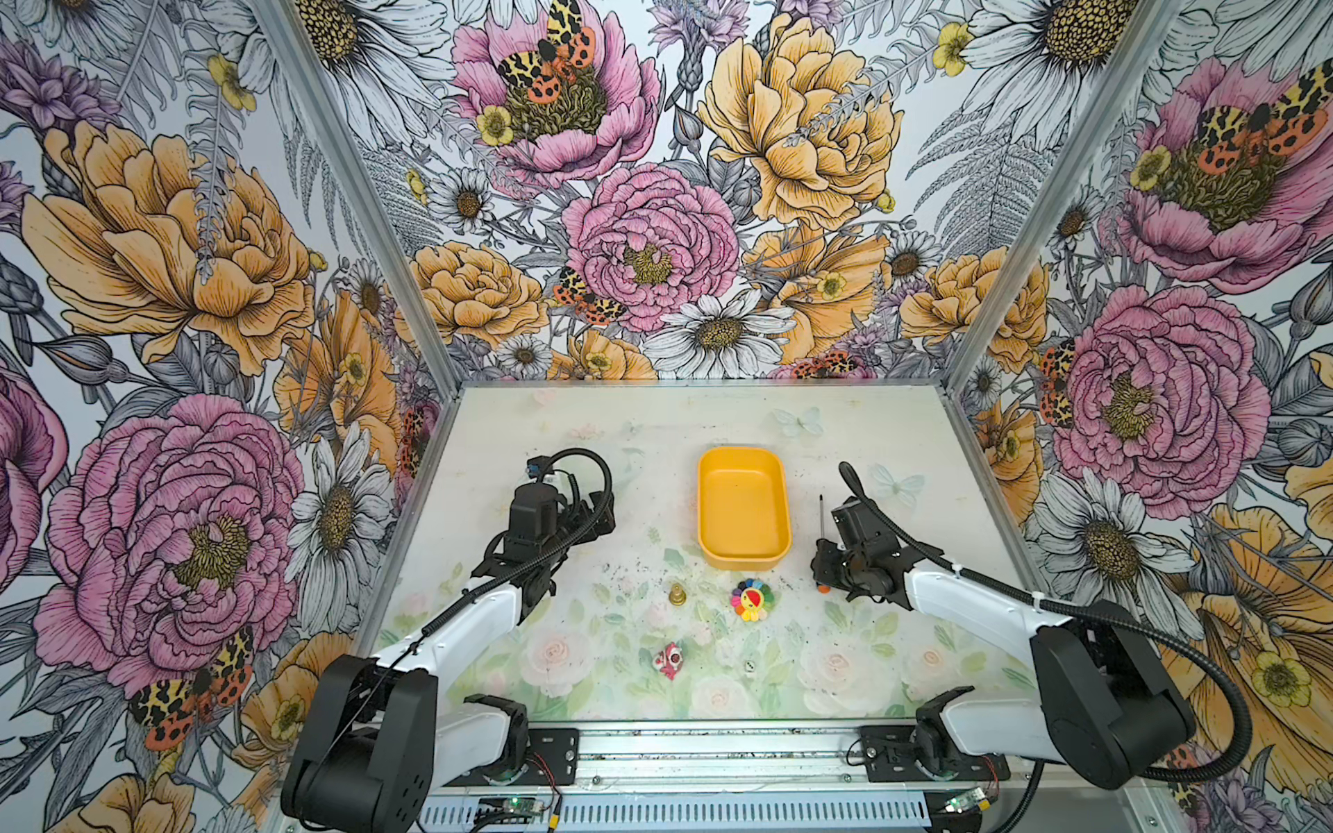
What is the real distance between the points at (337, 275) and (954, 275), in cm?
113.6
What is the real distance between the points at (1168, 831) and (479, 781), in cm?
93.8
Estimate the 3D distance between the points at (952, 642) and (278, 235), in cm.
118.8
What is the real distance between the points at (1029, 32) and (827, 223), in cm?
37.2
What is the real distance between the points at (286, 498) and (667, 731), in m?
0.652
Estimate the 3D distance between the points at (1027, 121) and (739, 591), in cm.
90.0
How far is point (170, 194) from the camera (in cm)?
58.4
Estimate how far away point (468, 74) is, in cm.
80.0
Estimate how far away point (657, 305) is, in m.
1.114
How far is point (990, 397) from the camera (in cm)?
114.7
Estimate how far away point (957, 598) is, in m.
0.569
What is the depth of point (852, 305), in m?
1.121
